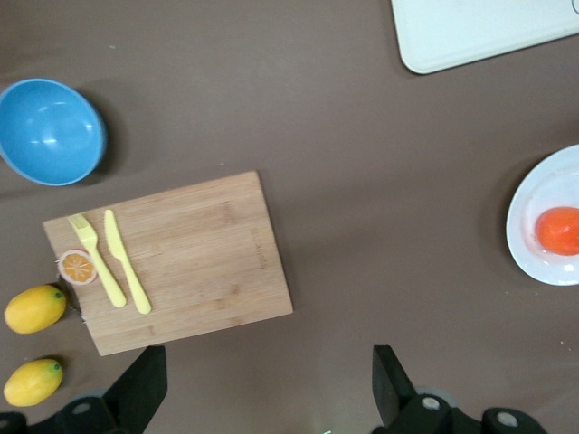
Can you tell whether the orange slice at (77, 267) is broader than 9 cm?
no

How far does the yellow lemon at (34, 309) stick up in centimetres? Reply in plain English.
It stands 5.3 cm high.

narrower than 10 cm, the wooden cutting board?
no

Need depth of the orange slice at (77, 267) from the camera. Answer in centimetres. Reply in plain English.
Maybe 53.2 cm.

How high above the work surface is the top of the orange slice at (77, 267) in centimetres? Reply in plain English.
Its top is 1.7 cm up.

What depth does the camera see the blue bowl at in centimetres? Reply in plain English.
Close to 48.6 cm.

